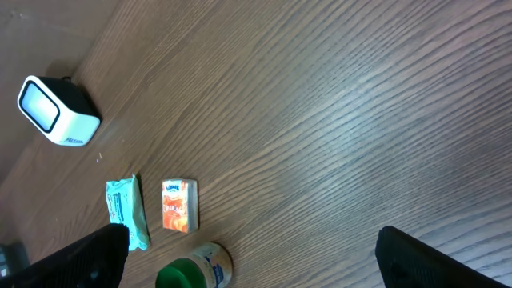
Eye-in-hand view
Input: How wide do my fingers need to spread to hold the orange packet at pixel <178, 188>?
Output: Approx. 55 millimetres.
